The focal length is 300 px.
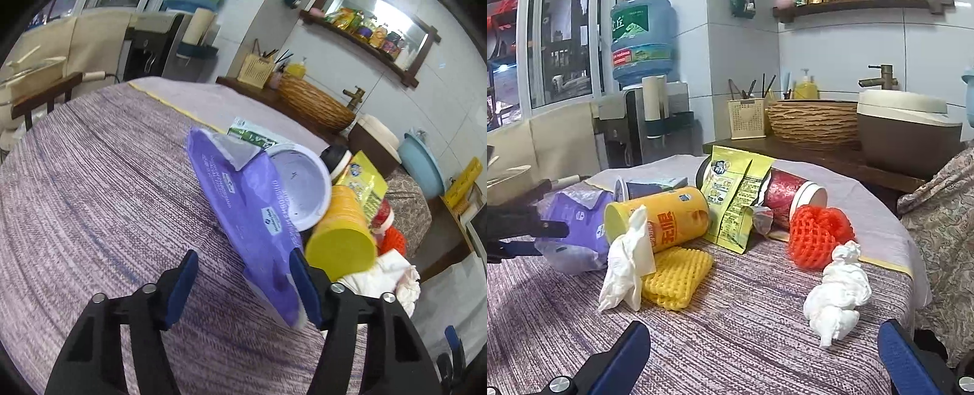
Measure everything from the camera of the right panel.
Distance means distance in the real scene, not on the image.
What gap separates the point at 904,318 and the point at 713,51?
107.9 cm

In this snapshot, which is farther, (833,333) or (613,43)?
(613,43)

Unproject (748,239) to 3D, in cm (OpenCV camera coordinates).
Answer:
(2.2, 5.1, 36.1)

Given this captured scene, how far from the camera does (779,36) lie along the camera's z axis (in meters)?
1.216

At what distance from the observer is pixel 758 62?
1.178 meters

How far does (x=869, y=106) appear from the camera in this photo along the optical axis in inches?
23.18

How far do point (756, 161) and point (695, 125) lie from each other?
88.4 centimetres

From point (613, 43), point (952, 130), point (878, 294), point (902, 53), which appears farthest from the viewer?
point (613, 43)

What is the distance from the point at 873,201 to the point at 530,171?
1018 mm

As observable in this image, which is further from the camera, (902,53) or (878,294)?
(902,53)

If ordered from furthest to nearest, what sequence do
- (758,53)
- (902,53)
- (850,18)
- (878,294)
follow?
(758,53)
(850,18)
(902,53)
(878,294)

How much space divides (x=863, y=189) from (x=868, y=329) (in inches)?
12.92

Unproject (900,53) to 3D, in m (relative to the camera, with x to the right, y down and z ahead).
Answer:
(0.583, -0.552, 0.853)

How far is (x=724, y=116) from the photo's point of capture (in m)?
1.135

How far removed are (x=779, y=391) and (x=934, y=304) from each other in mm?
617

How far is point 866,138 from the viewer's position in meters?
0.623

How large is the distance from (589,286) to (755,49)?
3.788 ft

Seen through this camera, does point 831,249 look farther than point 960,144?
No

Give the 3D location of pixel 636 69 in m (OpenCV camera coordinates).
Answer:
(-0.382, -0.519, 1.068)

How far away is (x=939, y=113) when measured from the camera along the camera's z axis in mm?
545

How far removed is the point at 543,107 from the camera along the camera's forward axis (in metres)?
1.106

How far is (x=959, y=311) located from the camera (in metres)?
0.500

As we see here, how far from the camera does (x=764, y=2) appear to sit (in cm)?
111.1
